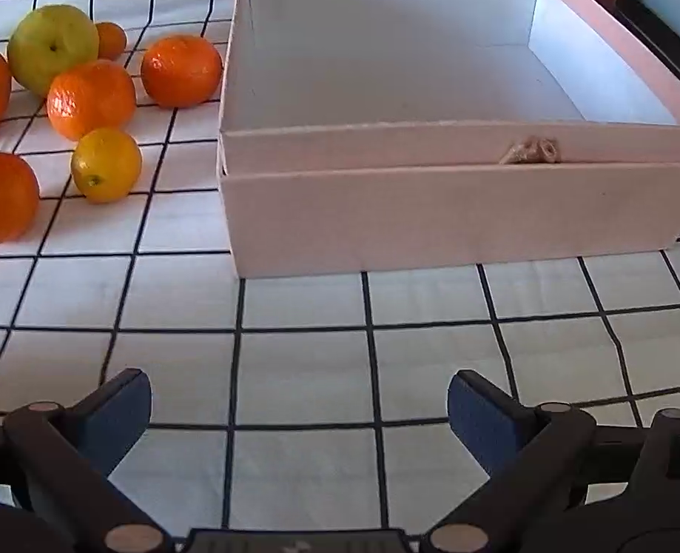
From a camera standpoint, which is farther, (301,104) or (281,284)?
(301,104)

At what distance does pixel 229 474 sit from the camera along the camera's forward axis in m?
0.163

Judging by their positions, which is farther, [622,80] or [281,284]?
[622,80]

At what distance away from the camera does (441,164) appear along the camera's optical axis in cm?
18.2

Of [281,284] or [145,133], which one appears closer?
[281,284]

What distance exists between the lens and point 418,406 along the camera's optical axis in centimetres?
18.1

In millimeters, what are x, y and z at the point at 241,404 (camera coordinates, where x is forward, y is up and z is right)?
(179, -43, -32)

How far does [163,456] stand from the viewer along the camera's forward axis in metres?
0.166

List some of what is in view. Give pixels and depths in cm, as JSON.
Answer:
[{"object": "pink box", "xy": [462, 192], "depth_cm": 19.0}]

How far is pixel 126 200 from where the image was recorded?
24.3cm

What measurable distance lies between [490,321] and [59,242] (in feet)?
0.612

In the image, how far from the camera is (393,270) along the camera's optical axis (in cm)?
21.9

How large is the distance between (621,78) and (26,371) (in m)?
0.304

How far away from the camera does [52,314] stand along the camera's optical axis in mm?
200

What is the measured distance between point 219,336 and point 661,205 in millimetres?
186

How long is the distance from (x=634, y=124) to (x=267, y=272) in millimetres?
151

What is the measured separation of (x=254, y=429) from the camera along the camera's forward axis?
0.174m

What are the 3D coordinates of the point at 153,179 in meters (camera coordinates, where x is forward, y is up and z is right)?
(0.254, 0.047, -0.090)
